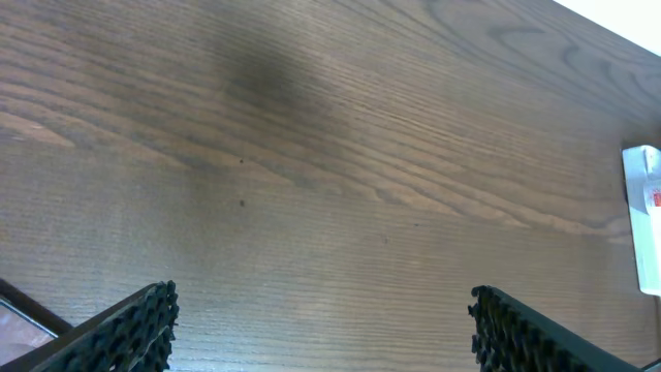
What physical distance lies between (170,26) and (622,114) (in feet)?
2.068

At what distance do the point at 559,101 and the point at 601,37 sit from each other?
18.6cm

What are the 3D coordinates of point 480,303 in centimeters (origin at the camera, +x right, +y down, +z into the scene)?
(4.2, 3.3, 9.4)

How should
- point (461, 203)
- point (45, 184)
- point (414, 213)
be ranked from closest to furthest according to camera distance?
point (45, 184) < point (414, 213) < point (461, 203)

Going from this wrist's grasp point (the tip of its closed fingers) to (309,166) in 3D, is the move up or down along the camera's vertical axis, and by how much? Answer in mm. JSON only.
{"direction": "up", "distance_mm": 51}

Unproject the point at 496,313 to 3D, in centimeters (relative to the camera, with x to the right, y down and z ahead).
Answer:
(4.1, 3.2, 8.5)

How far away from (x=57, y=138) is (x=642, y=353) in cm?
66.5

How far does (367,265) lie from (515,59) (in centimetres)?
34.5

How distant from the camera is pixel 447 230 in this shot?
1.124 ft

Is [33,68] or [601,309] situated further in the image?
[601,309]

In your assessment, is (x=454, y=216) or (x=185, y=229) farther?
(x=454, y=216)

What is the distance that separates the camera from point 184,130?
0.262m

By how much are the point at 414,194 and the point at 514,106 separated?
201 millimetres

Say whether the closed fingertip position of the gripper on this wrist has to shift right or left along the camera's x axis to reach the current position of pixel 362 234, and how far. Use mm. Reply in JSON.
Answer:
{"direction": "right", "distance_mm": 27}

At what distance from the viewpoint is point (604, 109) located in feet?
1.635

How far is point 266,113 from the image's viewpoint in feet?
0.954

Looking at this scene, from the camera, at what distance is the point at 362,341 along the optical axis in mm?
286

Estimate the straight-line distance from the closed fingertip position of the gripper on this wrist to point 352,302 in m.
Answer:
0.206

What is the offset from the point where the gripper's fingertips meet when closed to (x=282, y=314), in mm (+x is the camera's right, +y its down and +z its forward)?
(-39, 67, 170)

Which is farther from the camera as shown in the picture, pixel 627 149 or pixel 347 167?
pixel 627 149

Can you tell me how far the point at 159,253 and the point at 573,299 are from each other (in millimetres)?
449

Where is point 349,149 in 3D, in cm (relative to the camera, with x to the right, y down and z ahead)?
(1.6, -3.5, 31.6)

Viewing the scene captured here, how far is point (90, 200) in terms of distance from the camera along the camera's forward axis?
0.230 metres

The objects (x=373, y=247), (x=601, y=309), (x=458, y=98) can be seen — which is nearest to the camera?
(x=373, y=247)

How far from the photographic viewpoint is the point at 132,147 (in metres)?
0.246

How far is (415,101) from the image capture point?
0.358m

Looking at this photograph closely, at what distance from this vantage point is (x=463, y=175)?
1.196ft
